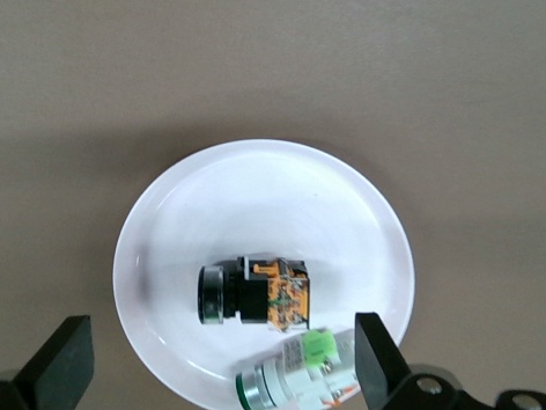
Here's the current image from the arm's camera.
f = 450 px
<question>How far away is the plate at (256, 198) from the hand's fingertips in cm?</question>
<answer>Approx. 12.1 cm</answer>
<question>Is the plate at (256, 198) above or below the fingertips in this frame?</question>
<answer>Above</answer>
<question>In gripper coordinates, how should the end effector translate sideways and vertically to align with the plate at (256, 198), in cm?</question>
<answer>Right: 1.4 cm and up: 2.2 cm</answer>
